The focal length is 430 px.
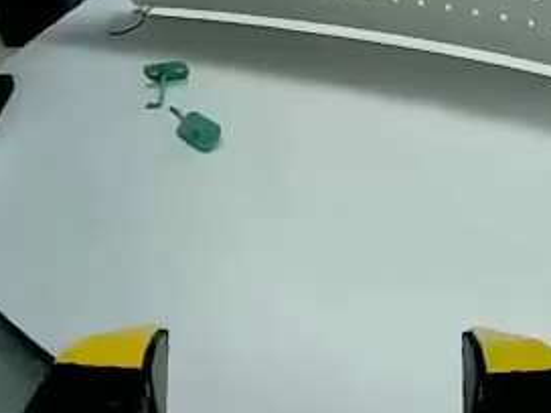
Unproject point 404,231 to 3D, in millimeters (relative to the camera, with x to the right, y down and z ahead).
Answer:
(78, 17, 255)

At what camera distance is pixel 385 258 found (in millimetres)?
247

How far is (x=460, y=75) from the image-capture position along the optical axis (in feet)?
1.115

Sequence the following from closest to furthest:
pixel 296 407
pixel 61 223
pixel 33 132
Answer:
pixel 296 407, pixel 61 223, pixel 33 132

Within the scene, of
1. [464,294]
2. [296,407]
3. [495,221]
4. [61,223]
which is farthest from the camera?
[61,223]

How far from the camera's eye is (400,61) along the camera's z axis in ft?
1.191

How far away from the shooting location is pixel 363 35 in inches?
15.59

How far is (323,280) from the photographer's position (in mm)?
244

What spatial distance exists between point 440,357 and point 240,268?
126 mm

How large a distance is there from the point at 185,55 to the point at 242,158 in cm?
17.4

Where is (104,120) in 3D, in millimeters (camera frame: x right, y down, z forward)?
(-159, -74, 367)

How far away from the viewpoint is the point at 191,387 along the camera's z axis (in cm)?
21.4

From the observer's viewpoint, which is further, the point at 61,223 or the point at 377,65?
the point at 377,65

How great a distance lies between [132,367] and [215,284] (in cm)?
16.1

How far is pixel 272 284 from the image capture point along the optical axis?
247 millimetres

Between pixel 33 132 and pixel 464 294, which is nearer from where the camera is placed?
pixel 464 294

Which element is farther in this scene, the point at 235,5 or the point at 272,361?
the point at 235,5

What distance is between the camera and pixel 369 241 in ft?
0.838

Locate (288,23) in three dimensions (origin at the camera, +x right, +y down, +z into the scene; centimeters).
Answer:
(1.2, -19.2, 42.1)

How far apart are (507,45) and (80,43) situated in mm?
495

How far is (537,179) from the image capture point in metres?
0.260

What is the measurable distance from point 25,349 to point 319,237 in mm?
212

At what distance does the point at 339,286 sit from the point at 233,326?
63 mm
